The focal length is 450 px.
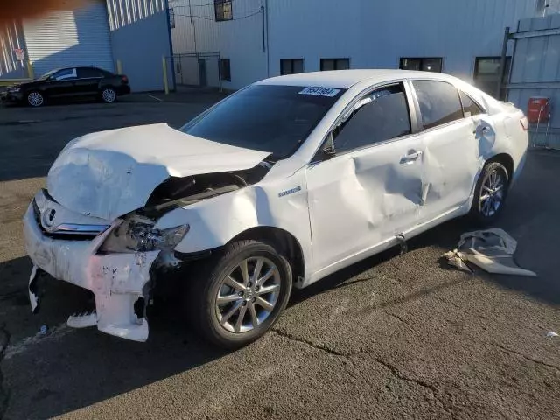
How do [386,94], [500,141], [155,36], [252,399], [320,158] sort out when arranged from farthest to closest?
[155,36] > [500,141] > [386,94] > [320,158] > [252,399]

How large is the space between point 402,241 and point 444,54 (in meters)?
11.6

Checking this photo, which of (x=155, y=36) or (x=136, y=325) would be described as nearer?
(x=136, y=325)

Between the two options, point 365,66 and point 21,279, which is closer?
point 21,279

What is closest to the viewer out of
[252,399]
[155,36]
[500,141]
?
[252,399]

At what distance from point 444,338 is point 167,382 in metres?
1.85

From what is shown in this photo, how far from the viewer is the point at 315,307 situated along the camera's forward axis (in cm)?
348

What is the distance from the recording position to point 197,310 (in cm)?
275

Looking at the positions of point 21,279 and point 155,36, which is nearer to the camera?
point 21,279

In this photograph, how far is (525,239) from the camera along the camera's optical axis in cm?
471

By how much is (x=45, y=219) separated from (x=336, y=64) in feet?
55.0

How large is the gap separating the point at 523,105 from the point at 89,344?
354 inches

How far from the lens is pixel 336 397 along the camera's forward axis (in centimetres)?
257

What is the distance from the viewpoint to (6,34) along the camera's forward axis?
21.7 metres

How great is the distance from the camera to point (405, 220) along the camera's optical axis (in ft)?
12.7

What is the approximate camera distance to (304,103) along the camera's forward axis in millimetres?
3619

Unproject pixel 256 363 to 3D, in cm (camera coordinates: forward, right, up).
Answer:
(287, -15, -98)

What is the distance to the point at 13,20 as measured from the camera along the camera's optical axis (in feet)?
71.1

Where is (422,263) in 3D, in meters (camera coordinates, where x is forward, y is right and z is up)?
(4.18, 1.32, -0.50)

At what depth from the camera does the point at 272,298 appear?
3.12 metres

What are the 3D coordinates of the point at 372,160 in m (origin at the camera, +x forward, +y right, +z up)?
(3.49, 0.72, 0.38)

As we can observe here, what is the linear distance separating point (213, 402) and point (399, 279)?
200cm

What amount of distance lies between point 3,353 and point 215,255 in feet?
5.22
